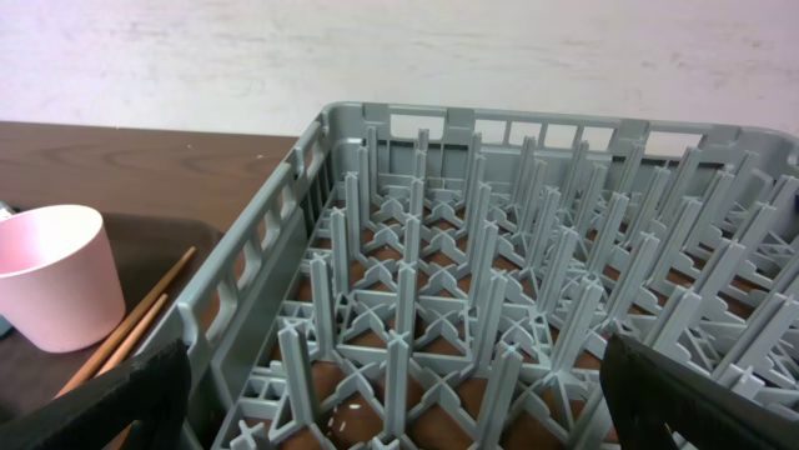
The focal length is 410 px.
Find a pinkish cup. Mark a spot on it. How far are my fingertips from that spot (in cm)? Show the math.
Where the fingertips would meet: pixel (394, 372), depth ≈ 9.5 cm
Pinkish cup: pixel (50, 275), depth ≈ 24.0 cm
Forward = object depth - fingertip depth = 24.0 - 9.5 = 14.5 cm
Right of the fingertips ≈ -20.7 cm
Down from the fingertips ≈ -0.3 cm
Straight-line distance = √(forward² + right² + down²) = √(14.5² + (-20.7)² + (-0.3)²) = 25.3 cm
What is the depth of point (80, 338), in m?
0.279
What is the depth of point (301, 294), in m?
0.334
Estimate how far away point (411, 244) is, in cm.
35.0
